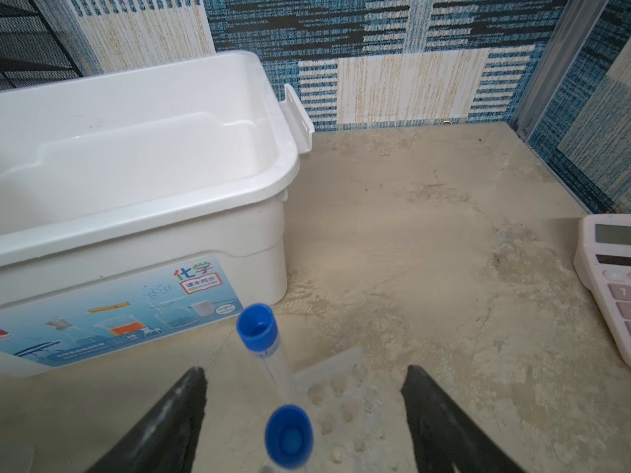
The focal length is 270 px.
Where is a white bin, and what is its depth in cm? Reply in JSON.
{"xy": [108, 186], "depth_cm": 34.4}
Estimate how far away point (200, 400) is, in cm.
9.1
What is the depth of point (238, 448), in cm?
21.6
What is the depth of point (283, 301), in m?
0.294
